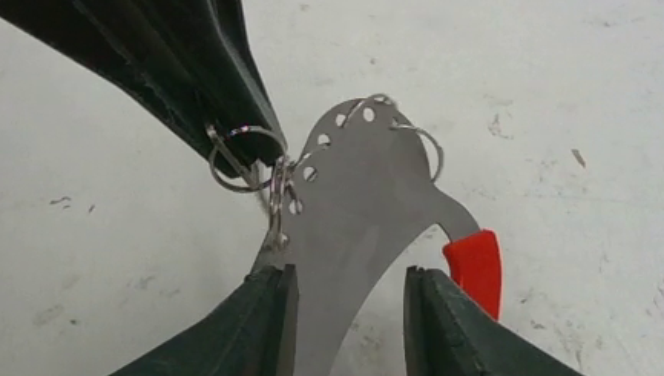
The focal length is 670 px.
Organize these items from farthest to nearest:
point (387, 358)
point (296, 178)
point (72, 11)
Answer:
point (387, 358), point (296, 178), point (72, 11)

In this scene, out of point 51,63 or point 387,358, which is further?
point 51,63

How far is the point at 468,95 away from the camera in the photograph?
34.5cm

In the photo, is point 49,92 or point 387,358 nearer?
point 387,358

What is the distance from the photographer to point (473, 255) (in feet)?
0.69

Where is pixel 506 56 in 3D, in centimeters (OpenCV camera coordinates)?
(9.8, -7.4, 37.0)

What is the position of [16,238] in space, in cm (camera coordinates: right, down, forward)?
(-13.3, 2.2, 28.7)

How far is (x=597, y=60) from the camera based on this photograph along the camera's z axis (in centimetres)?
36.4

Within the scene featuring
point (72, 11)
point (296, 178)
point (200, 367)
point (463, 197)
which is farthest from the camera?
point (463, 197)

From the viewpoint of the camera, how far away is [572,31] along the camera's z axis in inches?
15.12

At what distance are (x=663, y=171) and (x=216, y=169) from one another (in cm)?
23.0

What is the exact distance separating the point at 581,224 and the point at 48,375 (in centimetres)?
21.8

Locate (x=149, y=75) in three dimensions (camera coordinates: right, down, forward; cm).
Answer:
(-3.7, -2.3, 13.8)

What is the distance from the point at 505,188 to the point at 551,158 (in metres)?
0.03

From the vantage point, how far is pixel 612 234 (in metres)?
0.28

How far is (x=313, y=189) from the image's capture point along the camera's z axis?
6.82 inches

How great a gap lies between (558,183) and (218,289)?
15.7 centimetres

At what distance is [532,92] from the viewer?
34.5 centimetres

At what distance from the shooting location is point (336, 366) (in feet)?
0.78

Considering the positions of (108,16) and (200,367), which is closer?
(200,367)

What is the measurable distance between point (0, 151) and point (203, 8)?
23.8 centimetres

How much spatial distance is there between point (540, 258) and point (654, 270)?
0.149ft

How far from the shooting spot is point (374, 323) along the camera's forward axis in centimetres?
24.9
